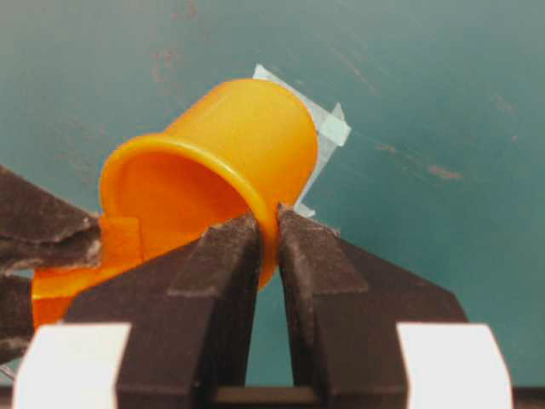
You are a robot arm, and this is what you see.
depth reading for point (519, 309): 30.4 centimeters
depth reading for point (403, 112): 29.3 centimeters
depth reading for point (99, 36): 34.6 centimeters
depth reading for point (522, 169): 27.7 centimeters
depth reading for point (95, 77): 35.9 centimeters
depth reading for point (224, 43): 31.5 centimeters
3D dist point (522, 169) to point (99, 36): 26.3 centimeters
point (512, 188) observed depth: 28.2 centimeters
